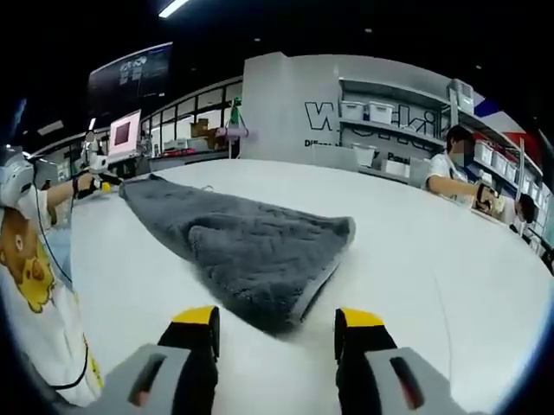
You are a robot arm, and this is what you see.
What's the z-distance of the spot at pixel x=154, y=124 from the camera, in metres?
Somewhere near 4.586 metres.
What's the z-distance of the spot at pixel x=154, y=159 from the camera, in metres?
Somewhere near 2.224 metres.
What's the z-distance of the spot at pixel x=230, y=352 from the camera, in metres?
Somewhere near 0.098 metres.
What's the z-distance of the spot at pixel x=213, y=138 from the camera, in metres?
Somewhere near 2.679 metres.
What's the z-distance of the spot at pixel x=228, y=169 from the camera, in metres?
Somewhere near 0.846 metres.
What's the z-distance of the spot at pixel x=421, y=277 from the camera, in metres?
Somewhere near 0.166 metres.
